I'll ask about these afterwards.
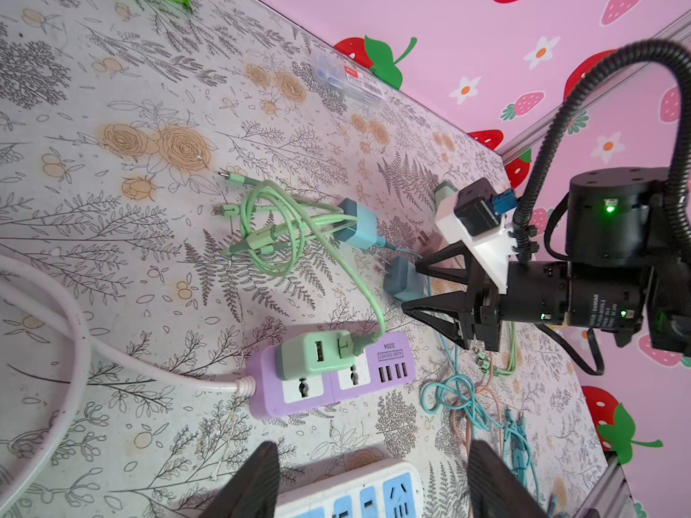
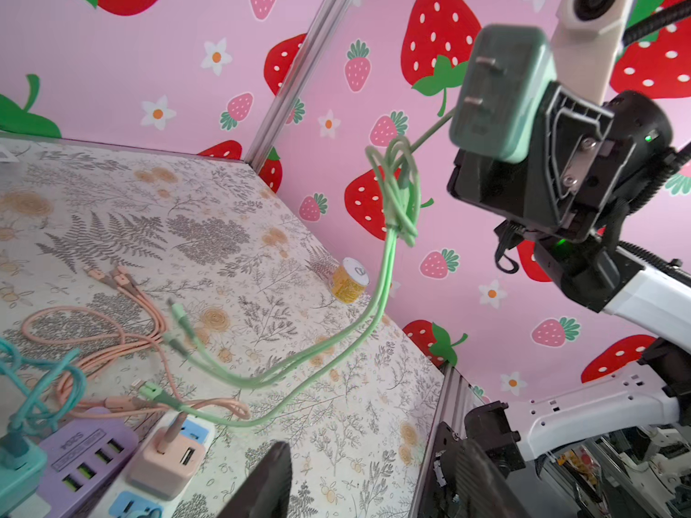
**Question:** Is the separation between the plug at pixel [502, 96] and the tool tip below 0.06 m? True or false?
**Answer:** false

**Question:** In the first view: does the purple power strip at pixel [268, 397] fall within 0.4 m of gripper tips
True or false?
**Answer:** true

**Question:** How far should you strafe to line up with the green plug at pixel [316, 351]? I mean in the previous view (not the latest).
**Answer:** left by 0.037 m

